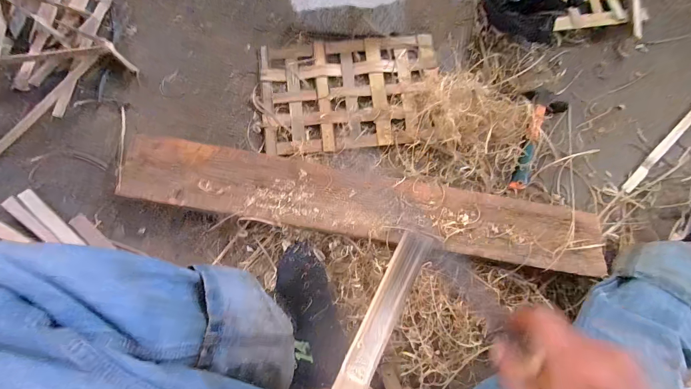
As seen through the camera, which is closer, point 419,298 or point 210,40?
point 419,298

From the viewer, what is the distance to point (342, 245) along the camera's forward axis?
0.517 metres

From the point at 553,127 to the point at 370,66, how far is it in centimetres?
38.6

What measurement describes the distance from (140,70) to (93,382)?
1.782 feet

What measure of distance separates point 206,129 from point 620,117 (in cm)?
82.4

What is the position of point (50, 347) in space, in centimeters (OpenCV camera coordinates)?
(-21.5, 11.2, 22.0)

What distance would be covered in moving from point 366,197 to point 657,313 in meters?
0.467

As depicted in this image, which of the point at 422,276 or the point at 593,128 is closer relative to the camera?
the point at 422,276

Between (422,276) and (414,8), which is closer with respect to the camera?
(422,276)

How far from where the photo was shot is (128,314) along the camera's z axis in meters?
0.278

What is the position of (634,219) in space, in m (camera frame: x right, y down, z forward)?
(0.556, 0.047, 0.579)

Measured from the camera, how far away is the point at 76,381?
219 millimetres

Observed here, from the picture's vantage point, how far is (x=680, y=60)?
0.629 metres

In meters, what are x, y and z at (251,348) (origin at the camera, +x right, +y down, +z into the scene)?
(-0.108, 0.176, 0.343)

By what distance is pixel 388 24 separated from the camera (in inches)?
23.31

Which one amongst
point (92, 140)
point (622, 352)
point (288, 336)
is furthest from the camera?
point (92, 140)

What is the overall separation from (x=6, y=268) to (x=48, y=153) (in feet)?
1.335

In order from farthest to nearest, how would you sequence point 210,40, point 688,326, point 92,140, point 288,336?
point 210,40 > point 92,140 > point 688,326 > point 288,336

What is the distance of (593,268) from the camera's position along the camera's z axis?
0.513 m

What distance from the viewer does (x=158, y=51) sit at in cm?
57.9

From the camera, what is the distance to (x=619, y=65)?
62.3 cm

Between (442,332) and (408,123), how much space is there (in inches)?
14.96

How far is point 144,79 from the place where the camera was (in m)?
0.563
